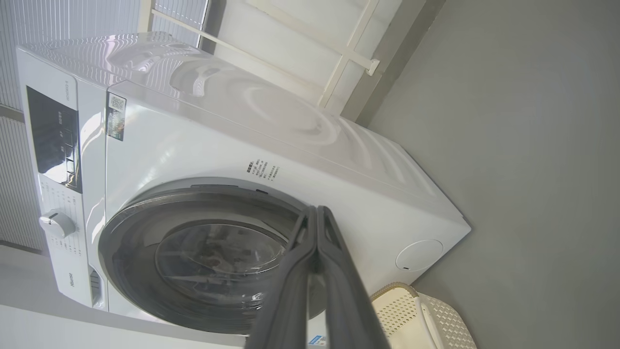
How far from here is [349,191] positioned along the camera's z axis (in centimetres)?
41.5

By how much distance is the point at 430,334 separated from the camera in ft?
1.415

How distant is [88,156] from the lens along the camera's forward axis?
0.342 meters

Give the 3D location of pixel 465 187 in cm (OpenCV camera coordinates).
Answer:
(38.3, -2.0, 57.2)

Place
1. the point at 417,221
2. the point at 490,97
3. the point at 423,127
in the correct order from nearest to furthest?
the point at 417,221, the point at 490,97, the point at 423,127

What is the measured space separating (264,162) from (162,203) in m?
0.165

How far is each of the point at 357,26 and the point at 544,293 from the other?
3.840 feet

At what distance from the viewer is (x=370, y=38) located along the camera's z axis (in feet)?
3.766

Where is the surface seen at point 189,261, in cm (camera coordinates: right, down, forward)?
(-25.8, 14.1, 50.4)

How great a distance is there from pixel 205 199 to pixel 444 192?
1.912 feet

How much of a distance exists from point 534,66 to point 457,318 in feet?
1.904

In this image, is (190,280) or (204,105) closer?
(204,105)

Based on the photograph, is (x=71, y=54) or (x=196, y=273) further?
(x=196, y=273)

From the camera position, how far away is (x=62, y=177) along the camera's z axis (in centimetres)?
36.2

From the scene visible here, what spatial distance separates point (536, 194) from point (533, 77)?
0.279m

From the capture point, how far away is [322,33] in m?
1.081

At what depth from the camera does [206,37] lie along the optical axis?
3.582 feet

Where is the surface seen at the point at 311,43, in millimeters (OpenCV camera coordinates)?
(11, -718, 1103)

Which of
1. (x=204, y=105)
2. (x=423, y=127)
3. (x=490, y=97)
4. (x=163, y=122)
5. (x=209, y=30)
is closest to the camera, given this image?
(x=163, y=122)

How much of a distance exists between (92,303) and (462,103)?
3.538 feet

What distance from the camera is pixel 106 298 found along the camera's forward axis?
20.26 inches

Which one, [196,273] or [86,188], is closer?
[86,188]

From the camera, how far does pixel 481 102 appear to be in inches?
24.02
